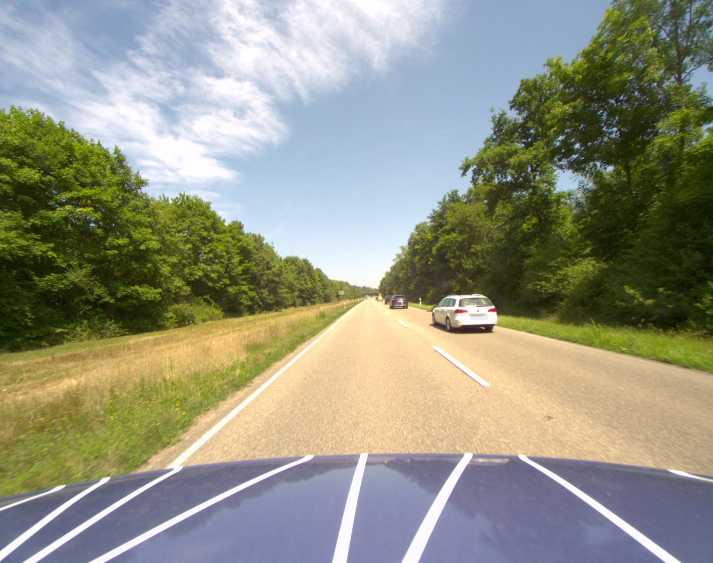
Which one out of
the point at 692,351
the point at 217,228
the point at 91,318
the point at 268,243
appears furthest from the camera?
the point at 268,243

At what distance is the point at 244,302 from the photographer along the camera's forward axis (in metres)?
42.1

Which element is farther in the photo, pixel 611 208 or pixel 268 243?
pixel 268 243

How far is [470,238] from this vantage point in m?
33.3

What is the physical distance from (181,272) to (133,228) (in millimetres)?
7968

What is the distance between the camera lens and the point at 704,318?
343 inches

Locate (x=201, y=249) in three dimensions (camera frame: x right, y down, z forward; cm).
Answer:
(-1704, -339, 3479)

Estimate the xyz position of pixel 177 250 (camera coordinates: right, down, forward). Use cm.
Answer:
(-1589, -272, 2824)

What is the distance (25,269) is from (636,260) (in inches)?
1195

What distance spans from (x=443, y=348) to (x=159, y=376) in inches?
286

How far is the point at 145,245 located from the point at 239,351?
1768 centimetres

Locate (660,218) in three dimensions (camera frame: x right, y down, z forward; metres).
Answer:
(12.77, -2.63, 12.79)

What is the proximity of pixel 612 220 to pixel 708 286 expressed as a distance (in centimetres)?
947

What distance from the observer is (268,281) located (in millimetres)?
51866

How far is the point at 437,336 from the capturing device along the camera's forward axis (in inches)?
464

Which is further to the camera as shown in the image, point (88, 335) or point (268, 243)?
point (268, 243)

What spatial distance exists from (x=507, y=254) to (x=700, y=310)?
14.1 m

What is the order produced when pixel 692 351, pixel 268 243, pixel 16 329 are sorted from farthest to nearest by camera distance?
1. pixel 268 243
2. pixel 16 329
3. pixel 692 351

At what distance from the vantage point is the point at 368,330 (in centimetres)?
1442

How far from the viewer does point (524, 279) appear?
20.4 m

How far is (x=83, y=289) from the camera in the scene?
743 inches

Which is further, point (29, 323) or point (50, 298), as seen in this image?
point (50, 298)

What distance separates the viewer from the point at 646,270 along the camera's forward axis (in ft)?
38.2
